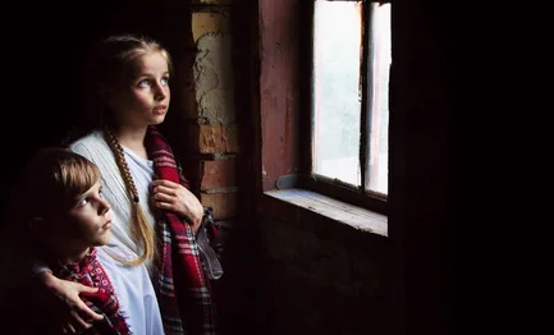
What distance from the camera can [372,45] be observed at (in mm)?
1897

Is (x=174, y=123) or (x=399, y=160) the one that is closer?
(x=399, y=160)

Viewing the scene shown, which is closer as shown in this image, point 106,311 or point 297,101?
point 106,311

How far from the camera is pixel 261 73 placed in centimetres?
213

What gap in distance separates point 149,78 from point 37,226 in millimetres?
470

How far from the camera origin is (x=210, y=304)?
6.64 ft

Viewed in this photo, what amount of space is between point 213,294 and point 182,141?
1.57 feet

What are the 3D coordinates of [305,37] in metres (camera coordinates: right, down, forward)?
(0.08, -0.38, 2.16)

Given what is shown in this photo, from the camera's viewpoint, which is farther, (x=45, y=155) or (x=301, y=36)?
(x=301, y=36)

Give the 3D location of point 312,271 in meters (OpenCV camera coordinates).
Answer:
(0.10, 0.29, 2.05)

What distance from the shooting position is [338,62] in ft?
6.70

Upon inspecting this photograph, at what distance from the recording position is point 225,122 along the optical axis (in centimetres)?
222

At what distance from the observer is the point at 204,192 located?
222cm

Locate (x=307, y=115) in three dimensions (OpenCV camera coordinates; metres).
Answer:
(0.09, -0.15, 2.19)

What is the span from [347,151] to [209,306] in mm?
571

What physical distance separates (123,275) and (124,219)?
142 mm

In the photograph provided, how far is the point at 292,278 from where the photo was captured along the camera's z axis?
84.8 inches

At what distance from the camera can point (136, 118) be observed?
191 cm

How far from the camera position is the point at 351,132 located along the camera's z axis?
6.63ft

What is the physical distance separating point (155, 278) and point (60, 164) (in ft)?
1.46

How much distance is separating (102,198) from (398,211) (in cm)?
69
